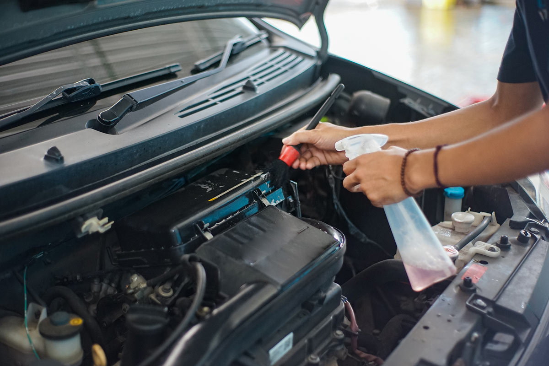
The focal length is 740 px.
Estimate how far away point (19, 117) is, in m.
1.066
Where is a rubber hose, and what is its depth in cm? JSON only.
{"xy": [374, 278], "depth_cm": 121.4}
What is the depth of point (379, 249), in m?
1.353
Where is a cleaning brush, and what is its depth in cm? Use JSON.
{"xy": [294, 150], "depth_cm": 118.0}
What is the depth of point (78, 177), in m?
1.001
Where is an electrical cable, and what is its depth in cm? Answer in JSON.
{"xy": [25, 311], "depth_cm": 101.0}
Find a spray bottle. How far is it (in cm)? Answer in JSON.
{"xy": [406, 225], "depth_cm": 107.2}
